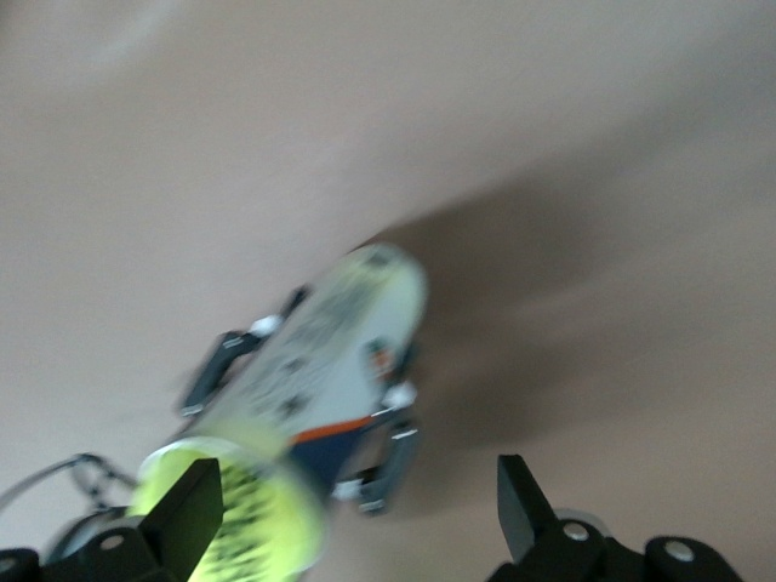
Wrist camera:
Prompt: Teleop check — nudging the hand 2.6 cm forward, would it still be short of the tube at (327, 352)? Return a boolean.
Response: true

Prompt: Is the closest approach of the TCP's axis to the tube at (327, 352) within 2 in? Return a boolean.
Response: true

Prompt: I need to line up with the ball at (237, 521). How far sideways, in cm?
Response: That's 4.6 cm left.

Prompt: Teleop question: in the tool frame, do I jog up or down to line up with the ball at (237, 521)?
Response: Move the gripper down.

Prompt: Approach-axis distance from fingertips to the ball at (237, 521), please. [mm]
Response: Looks like 5 mm.

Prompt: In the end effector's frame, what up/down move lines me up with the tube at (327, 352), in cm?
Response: It's 2.6 cm up.

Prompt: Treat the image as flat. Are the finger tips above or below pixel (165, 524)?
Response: In the image, the finger tips are above pixel (165, 524).

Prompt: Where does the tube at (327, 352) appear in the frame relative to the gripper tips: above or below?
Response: The tube at (327, 352) appears above the gripper tips in the frame.

